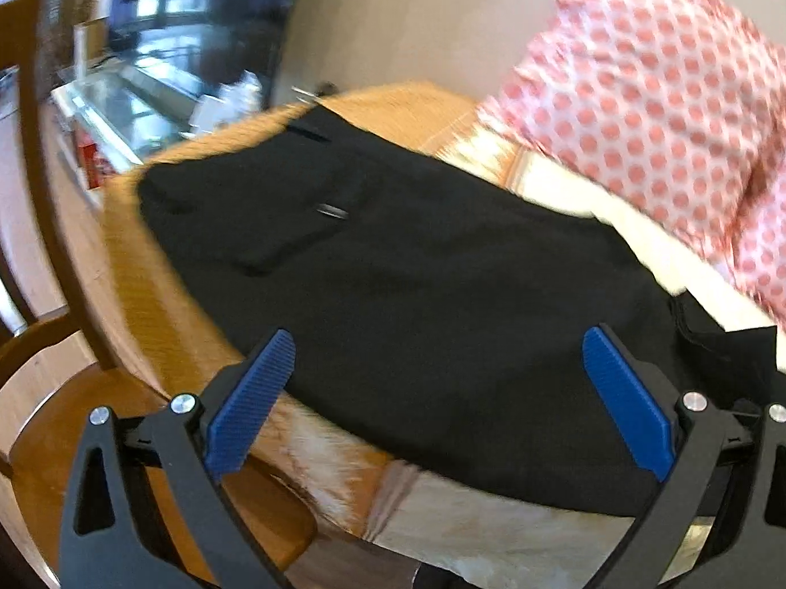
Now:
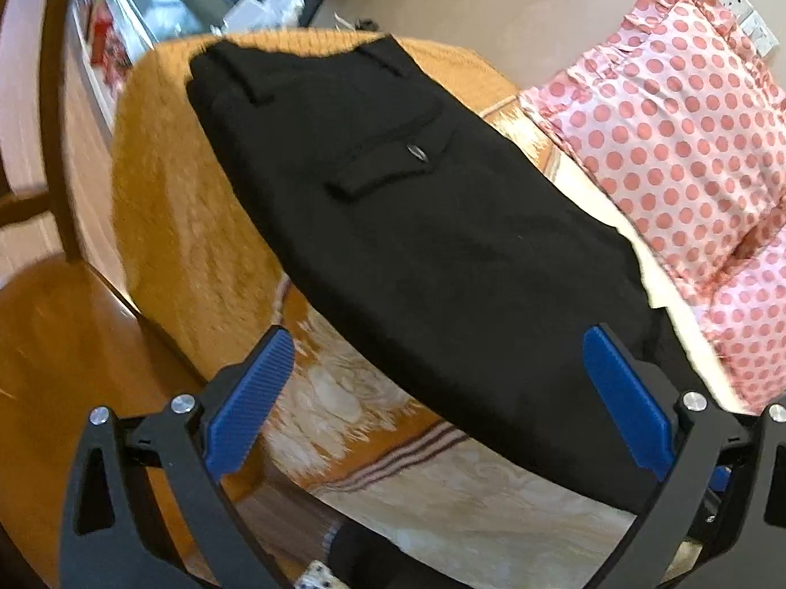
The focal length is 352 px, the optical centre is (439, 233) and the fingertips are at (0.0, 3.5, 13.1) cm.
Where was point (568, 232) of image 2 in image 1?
[526, 236]
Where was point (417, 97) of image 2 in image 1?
[335, 157]
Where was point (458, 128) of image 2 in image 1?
[381, 171]
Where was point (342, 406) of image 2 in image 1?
[327, 451]
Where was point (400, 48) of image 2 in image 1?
[328, 112]
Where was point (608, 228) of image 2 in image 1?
[579, 218]
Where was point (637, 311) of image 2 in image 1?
[646, 294]
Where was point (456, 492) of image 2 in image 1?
[453, 519]
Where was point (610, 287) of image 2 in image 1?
[604, 277]
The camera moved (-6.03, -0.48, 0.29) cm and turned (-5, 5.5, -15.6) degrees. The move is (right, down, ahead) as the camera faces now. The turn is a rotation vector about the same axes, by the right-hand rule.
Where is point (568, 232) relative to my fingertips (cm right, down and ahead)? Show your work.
Match in image 1: (526, 236)
Lens distortion: small
Without the rotation = (526, 236) rotated by (5, -5.5, 15.6) degrees = (491, 224)
Parallax in x = 491 - 568 = -77 px
Pixels from centre = 491 - 439 = 52 px
Depth = (focal length · move right - pixels from centre · move ahead) / parallax = (352 · (-6.03) - 52 · 0.29) / (-77) = (-2122.56 - 15.08) / (-77) = -2137.64 / (-77) = 27.8 cm
Right of the camera ≈ 10.7 cm
Down from the camera ≈ -0.1 cm
From the fingertips = (right, down, depth) - fingertips = (10.7, -0.1, 27.8) - (0.0, 3.5, 13.1) = (10.7, -3.6, 14.7) cm
Between the fingers? no
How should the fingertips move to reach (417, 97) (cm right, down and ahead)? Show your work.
Match in image 1: (335, 157)
Lens distortion: small
Without the rotation = (335, 157) rotated by (5, -5.5, 15.6) degrees = (325, 90)
Parallax in x = 325 - 417 = -92 px
Pixels from centre = 325 - 439 = -114 px
Depth = (focal length · move right - pixels from centre · move ahead) / parallax = (352 · (-6.03) - (-114) · 0.29) / (-92) = (-2122.56 - (-33.06)) / (-92) = -2089.5 / (-92) = 22.7 cm
Right of the camera ≈ -1.5 cm
Down from the camera ≈ -9.3 cm
From the fingertips = (right, down, depth) - fingertips = (-1.5, -9.3, 22.7) - (0.0, 3.5, 13.1) = (-1.5, -12.8, 9.6) cm
Between the fingers? no
